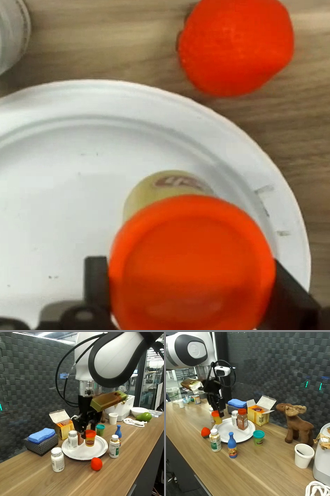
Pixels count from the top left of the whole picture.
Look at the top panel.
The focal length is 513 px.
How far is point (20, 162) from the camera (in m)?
0.255
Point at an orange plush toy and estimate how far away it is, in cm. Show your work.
Location: (236, 41)
Edges: (178, 42), (293, 42)
Apparent size = 293 − 178 = 115 px
True size ≈ 4.5 cm
Depth = focal length × true size / apparent size = 513 × 4.5 / 115 = 20.1 cm
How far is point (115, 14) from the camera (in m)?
0.235
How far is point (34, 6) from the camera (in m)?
0.236
